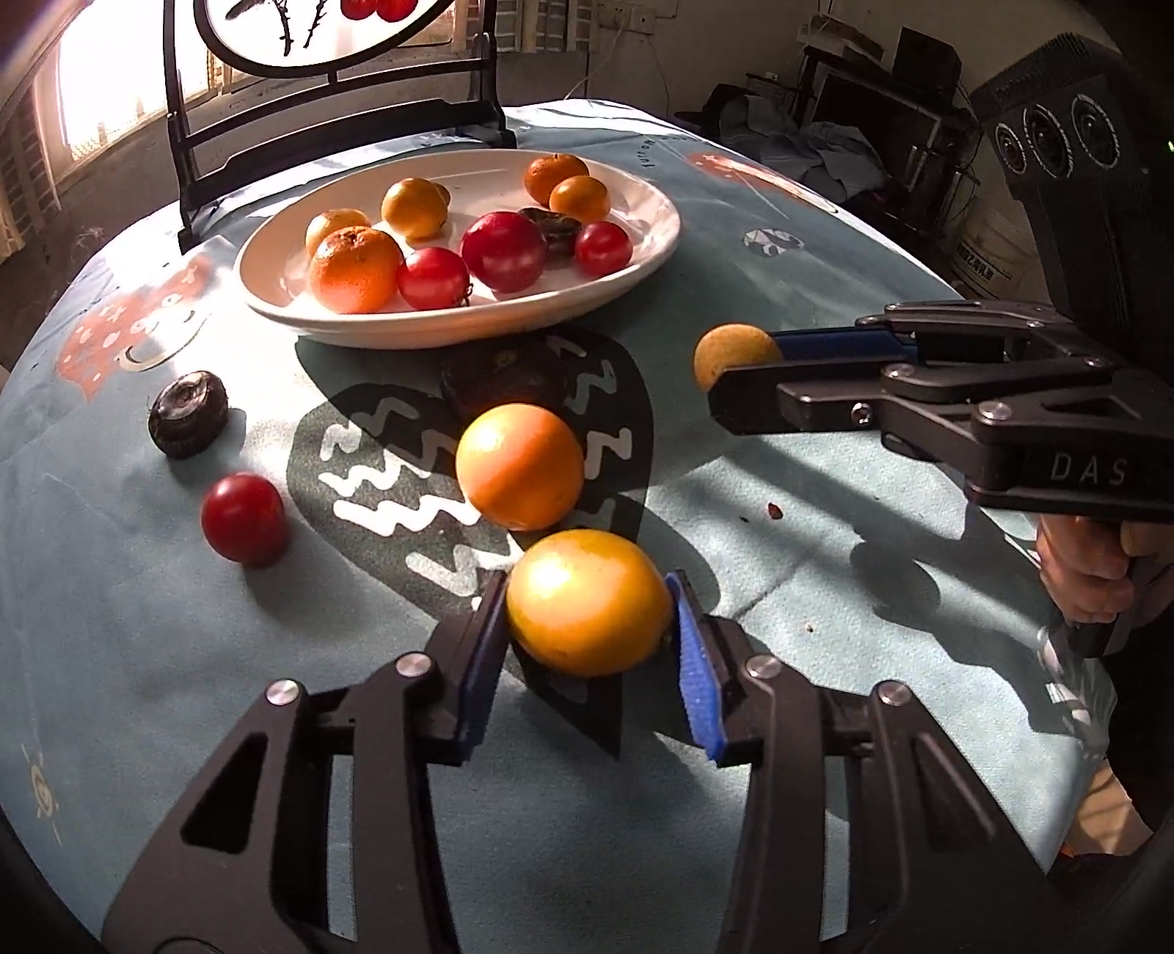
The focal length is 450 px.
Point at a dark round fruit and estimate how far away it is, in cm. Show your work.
Position in the image: (495, 372)
Opposite edges: (441, 385), (566, 371)
Apparent size = √((566 − 441)² + (385 − 371)²) = 126 px
Real size ≈ 4.6 cm
Distance from the camera = focal length × real size ÷ apparent size = 450 × 4.6 ÷ 126 = 16.4 cm
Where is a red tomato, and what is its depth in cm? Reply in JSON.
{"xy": [242, 514], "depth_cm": 11.1}
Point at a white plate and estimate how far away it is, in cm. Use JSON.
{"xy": [483, 180], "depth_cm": 29.2}
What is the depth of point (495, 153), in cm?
29.2
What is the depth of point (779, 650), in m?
0.12
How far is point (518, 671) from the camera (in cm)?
11.5
